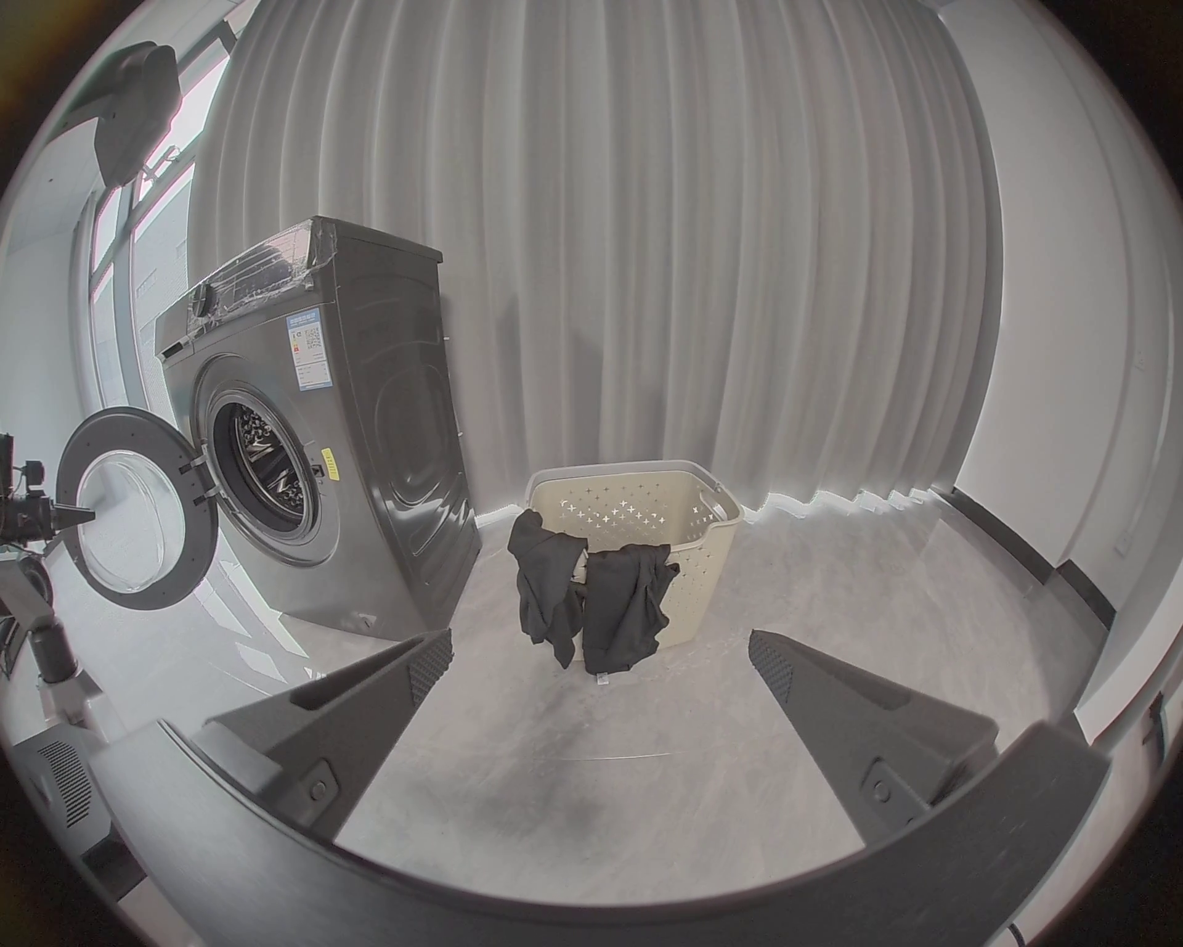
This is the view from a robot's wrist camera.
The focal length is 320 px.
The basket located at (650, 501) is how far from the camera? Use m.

Depth: 0.749 meters.

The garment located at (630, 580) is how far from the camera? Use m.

Depth: 0.483 meters.

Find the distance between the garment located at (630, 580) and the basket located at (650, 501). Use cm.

The distance is about 29.5 centimeters.

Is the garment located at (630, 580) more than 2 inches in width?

yes

